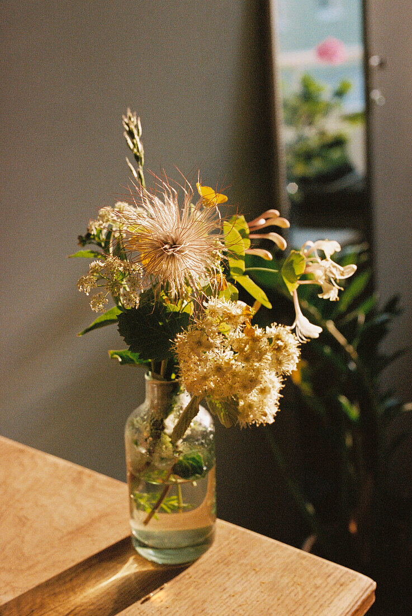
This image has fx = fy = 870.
Give the depth of the white flower cluster at (236,360) relative to the camera.
0.585 m
Camera distance of the bouquet of flower at (198,298)?
0.604 m
How far are the bouquet of flower at (198,298) and the spot at (19,28) from each other?
0.428 m
Quick check: how far is the white flower cluster at (236,360) from the fluffy seed head at (173,238)?
0.093 m
Work out how far the glass vase at (171,476) is from the spot at (32,527).
0.158 m
